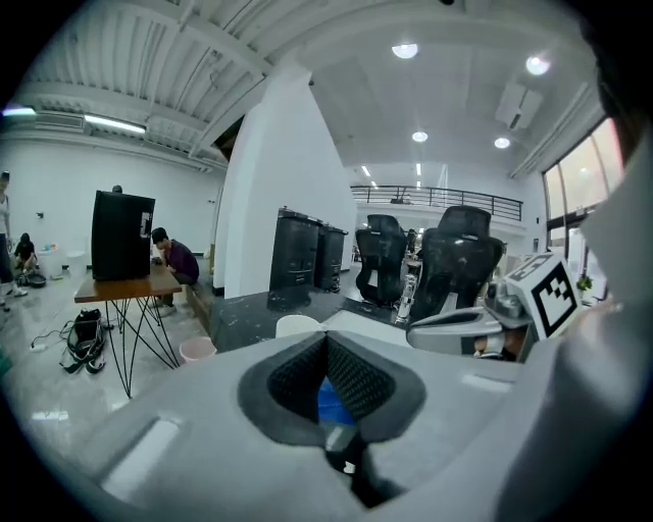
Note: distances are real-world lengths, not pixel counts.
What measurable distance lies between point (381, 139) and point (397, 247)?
5.635 m

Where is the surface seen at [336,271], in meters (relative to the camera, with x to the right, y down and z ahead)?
(0.151, 0.201, 2.341)

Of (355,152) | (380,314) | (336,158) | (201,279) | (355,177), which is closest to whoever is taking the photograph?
(380,314)

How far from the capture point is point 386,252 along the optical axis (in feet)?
4.368

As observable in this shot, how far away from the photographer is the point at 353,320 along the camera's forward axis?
52.0 cm

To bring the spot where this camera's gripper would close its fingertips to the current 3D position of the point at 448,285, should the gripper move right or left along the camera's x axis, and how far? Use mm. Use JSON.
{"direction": "right", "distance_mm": 770}

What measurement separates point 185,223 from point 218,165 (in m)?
1.549

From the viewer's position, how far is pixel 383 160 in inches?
212.26

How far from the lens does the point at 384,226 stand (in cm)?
128.9

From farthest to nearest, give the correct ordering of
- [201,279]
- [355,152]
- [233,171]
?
[355,152] → [201,279] → [233,171]

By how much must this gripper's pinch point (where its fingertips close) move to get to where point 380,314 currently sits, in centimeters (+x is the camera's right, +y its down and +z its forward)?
(20.4, 16.8, 45.9)

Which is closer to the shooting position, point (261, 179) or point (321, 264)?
point (261, 179)

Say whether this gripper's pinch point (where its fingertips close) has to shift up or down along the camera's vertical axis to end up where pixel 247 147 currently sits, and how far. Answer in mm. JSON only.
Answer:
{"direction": "up", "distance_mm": 823}

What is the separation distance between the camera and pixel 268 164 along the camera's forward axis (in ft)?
2.782

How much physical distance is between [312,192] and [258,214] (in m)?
1.353

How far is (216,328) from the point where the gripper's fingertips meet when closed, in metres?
0.433

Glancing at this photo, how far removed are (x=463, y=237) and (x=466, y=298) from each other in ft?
1.321

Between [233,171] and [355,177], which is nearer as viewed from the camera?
[233,171]

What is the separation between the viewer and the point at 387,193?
617.1 cm

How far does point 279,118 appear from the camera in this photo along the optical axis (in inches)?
31.91

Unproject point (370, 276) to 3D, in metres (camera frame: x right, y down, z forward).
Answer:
(0.440, 0.180, 1.482)

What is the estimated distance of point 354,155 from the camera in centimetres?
558.7

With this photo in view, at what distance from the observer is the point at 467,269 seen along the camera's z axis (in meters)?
0.736

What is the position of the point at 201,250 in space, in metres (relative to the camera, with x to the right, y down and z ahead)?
(-3.033, -0.204, 3.144)

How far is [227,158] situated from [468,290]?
4.051 m

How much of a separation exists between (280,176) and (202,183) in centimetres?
352.4
